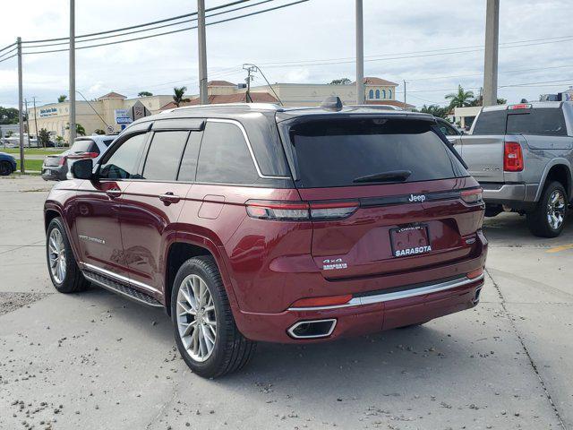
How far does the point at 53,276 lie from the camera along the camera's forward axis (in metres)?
7.06

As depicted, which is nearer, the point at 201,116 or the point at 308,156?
the point at 308,156

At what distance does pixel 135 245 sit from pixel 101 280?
902mm

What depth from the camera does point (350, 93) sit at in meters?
78.4

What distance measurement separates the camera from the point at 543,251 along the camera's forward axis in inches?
351

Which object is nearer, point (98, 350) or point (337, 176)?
point (337, 176)

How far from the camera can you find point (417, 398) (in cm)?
404

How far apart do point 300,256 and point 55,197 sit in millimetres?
3864

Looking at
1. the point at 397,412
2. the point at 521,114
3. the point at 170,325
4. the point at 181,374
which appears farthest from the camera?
the point at 521,114

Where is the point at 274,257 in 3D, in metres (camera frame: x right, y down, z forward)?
(-0.07, 0.25, 3.81)

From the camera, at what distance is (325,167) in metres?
3.98

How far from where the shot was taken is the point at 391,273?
4023 mm

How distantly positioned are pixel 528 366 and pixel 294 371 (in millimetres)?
1662

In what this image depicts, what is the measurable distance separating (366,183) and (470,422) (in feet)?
5.02

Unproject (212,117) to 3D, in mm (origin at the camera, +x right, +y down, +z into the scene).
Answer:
(-539, -709, 4699)

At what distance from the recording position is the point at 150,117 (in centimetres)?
557

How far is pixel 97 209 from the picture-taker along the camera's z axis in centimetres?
584

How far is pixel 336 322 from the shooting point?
12.6 ft

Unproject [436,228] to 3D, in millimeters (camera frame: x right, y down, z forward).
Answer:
(996, 92, 4277)

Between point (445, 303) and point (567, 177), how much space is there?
6892 millimetres

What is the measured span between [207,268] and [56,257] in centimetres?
338

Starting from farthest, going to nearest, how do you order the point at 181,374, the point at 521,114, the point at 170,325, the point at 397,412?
the point at 521,114 → the point at 170,325 → the point at 181,374 → the point at 397,412
